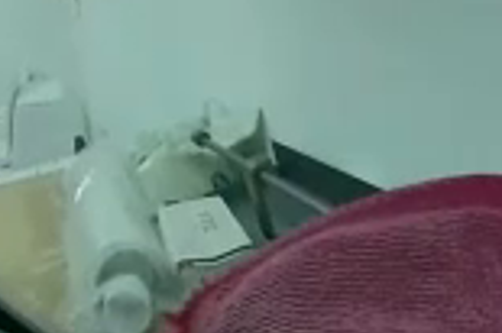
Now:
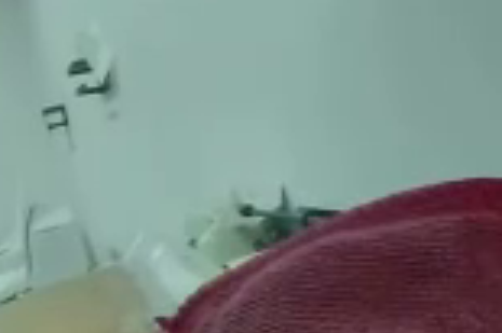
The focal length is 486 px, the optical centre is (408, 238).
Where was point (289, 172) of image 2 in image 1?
[271, 94]
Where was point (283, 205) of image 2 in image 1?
[256, 133]
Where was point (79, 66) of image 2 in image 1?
out of view
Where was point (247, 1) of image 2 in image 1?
out of view
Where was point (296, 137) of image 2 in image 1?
[283, 51]
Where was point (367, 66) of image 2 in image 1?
out of view
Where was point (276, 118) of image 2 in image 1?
[265, 22]
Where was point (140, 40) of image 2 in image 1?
out of view
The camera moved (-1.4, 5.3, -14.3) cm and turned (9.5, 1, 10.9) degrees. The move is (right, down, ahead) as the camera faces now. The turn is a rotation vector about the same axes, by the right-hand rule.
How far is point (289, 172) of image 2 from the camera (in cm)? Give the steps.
Same point in image 1: (271, 94)
Lens distortion: too large to triangulate
Depth ≈ 68.9 cm
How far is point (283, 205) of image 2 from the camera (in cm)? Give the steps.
Same point in image 1: (256, 133)
Lens distortion: small
With the camera's turn undone = (256, 133) rotated by (-9.5, -1, -10.9) degrees = (240, 245)
Parallax in x = 240 - 283 = -43 px
Pixels from centre = 240 - 408 = -168 px
Depth = (focal length · move right - pixels from centre · move ahead) / parallax = (486 · (-1.4) - (-168) · (-14.3)) / (-43) = (-680.4 - 2402.4) / (-43) = -3082.8 / (-43) = 71.7 cm
